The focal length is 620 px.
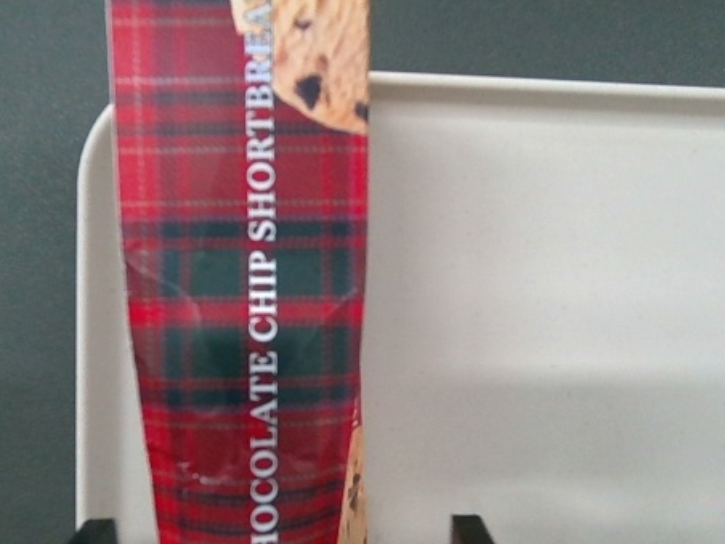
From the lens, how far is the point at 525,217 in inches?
7.71

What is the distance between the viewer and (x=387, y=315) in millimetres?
191

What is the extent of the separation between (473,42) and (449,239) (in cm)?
6.0

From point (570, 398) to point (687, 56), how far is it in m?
0.111

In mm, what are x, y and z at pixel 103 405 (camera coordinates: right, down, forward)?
(-78, 40, 181)

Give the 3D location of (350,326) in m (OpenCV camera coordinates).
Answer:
(-0.002, 0.009, 0.106)

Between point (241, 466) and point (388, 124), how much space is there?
12.2cm

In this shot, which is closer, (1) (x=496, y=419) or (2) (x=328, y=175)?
(2) (x=328, y=175)

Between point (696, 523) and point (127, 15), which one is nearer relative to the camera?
point (127, 15)

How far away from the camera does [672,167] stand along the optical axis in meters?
0.201

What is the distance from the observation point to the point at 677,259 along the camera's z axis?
20.1 cm

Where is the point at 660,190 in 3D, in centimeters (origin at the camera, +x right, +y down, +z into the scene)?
(9.2, -2.5, 20.0)

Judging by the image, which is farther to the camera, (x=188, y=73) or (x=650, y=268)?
(x=650, y=268)

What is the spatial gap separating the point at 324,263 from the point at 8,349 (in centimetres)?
13.1

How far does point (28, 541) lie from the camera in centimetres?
18.1

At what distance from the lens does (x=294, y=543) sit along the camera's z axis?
10.5cm

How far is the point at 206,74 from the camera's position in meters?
0.101

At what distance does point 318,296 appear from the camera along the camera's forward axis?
0.104 m

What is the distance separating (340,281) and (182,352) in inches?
1.14

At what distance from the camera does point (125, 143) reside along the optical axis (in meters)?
0.100

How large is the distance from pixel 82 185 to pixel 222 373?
0.108 m
